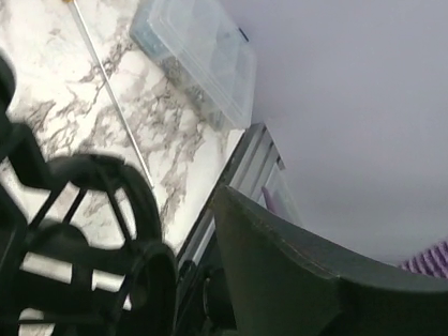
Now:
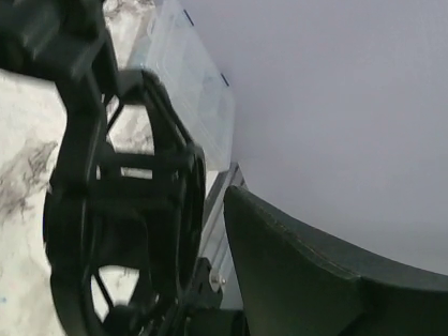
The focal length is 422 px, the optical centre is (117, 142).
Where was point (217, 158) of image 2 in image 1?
[237, 118]
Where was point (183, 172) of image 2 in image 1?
moved
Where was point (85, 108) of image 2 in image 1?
moved
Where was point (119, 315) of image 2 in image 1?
moved
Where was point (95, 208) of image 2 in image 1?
moved
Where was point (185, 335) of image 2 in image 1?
[205, 296]
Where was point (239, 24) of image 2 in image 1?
out of view
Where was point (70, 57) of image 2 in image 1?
moved
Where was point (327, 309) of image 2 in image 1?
on the gripper
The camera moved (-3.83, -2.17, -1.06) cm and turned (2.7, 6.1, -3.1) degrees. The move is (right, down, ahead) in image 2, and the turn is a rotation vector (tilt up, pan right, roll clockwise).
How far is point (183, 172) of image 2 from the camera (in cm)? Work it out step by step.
In image 1: it moved, so can't triangulate
Depth ≈ 13.2 cm
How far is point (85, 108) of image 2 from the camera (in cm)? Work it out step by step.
In image 1: it moved, so can't triangulate
Depth ≈ 10.4 cm
